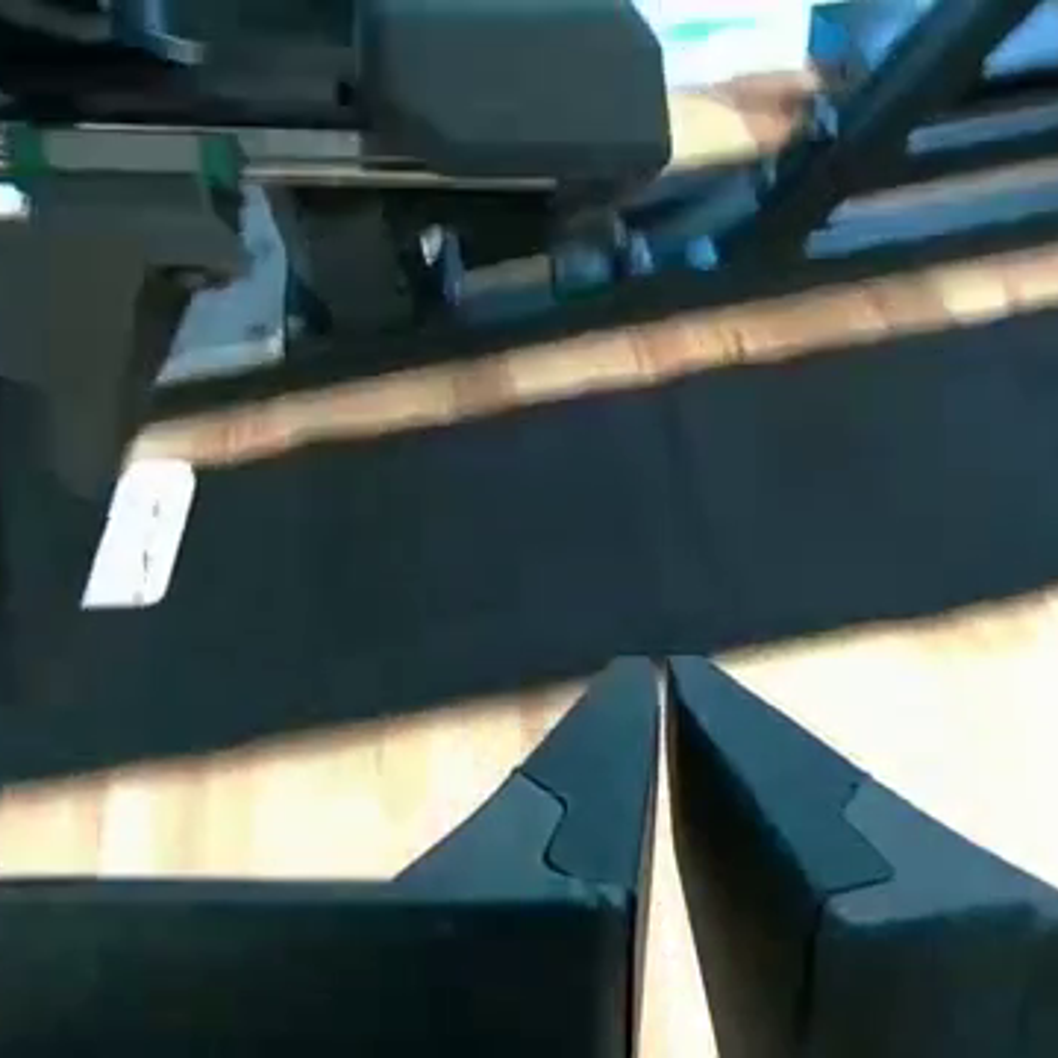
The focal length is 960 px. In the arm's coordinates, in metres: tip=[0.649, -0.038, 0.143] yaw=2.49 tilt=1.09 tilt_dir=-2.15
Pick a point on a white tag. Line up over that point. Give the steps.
White tag: at (151, 498)
Where the gripper would land: (711, 1014)
Gap right in the picture ≈ -0.165 m
Gap up in the picture ≈ 0.158 m
Picture right, in the arm's axes = (cos(yaw), sin(yaw)) = (cos(2.49), sin(2.49)) = (-0.795, 0.606)
Picture up, in the arm's axes = (-sin(yaw), cos(yaw)) = (-0.606, -0.795)
Move = gap right × picture right + gap up × picture up = -0.165 × (-0.795, 0.606) + 0.158 × (-0.606, -0.795) = (0.035, -0.226) m
Target = tip + move = (0.649, -0.038) + (0.035, -0.226) = (0.684, -0.264) m
Distance to move = √(0.035² + (-0.226)²) = 0.229 m
Lined up before moving (within 0.02 m)? 0.229 ≥ 0.02, so no
